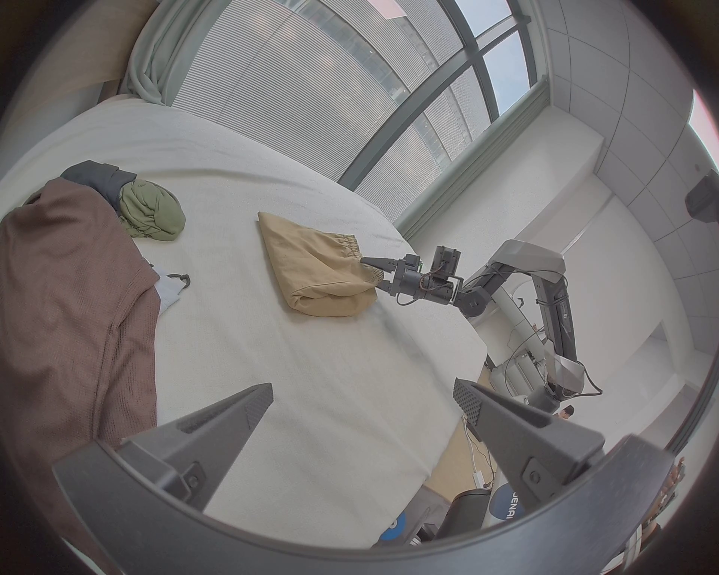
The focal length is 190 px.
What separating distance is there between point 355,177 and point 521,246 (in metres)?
1.361

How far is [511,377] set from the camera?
177.0cm

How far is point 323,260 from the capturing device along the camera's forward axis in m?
0.395

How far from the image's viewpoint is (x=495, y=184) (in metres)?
1.645

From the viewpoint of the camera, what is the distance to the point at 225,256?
10.99 inches

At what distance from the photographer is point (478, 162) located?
1574 mm

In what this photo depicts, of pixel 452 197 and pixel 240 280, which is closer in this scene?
pixel 240 280

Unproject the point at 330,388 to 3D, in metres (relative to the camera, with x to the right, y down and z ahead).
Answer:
(-0.042, 0.145, 0.261)

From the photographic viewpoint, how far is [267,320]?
26.6 centimetres

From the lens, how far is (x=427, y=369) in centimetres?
46.1

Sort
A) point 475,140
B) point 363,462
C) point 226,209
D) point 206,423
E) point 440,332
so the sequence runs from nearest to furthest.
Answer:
1. point 206,423
2. point 363,462
3. point 226,209
4. point 440,332
5. point 475,140

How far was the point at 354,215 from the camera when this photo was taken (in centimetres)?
94.6

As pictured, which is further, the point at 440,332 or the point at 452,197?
the point at 452,197

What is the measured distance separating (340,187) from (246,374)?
128.8 centimetres

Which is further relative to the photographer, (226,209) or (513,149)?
(513,149)

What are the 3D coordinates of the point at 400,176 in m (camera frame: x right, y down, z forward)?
(0.370, -0.995, 1.572)

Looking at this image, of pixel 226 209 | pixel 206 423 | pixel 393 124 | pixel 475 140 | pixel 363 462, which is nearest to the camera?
pixel 206 423

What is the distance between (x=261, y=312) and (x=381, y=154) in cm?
148.4

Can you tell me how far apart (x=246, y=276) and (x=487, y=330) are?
280.9 centimetres

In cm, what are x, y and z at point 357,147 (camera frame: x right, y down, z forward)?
(-1.6, -107.6, 128.9)

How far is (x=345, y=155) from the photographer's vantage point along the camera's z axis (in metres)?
1.308

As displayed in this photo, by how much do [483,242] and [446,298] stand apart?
183.6cm

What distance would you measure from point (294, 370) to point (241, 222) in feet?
1.024
